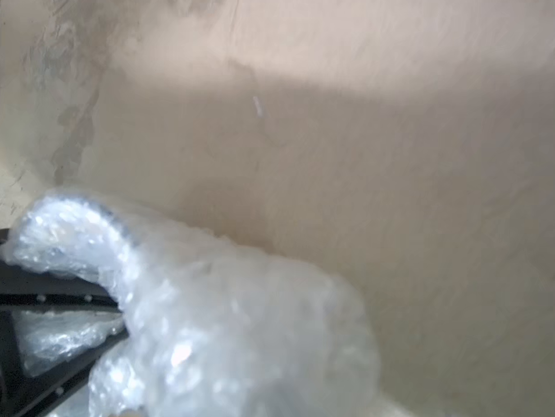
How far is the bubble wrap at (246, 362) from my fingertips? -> About 1.4 inches
